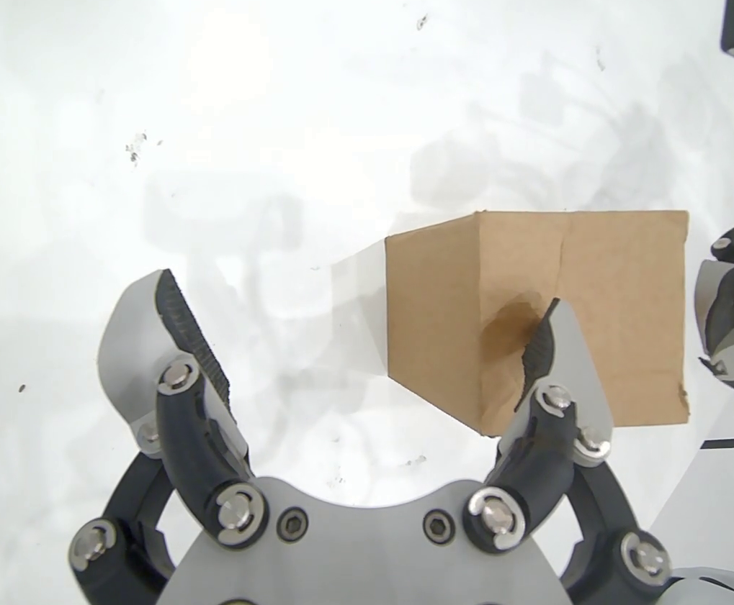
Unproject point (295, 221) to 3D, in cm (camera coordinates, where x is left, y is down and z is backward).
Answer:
(3.7, -4.2, -17.5)

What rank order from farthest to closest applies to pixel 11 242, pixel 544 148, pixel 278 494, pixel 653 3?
pixel 653 3 → pixel 544 148 → pixel 11 242 → pixel 278 494

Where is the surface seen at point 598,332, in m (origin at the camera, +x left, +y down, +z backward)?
(-0.082, 0.011, -0.122)

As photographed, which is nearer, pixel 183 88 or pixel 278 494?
pixel 278 494

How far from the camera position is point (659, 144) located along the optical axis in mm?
281

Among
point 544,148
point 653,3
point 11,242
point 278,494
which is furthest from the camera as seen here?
point 653,3

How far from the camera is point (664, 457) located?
0.301 meters

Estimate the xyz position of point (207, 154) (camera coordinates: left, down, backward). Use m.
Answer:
(0.076, -0.071, -0.158)

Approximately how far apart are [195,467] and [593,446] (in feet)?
0.274

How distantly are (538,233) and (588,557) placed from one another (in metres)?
0.095

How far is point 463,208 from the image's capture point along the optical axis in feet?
0.695

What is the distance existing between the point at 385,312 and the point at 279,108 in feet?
0.397

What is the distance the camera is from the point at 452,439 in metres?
0.218

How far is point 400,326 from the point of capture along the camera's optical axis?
178 mm

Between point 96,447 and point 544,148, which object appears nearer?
point 96,447

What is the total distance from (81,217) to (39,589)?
169 mm

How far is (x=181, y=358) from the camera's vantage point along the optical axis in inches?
3.18

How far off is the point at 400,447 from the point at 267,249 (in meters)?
0.135

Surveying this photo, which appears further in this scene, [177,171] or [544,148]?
[544,148]

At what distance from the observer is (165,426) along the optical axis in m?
0.068

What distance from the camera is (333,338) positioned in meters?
0.186

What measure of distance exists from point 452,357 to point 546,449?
0.207ft

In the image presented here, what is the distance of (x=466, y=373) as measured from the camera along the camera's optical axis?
12.7 cm
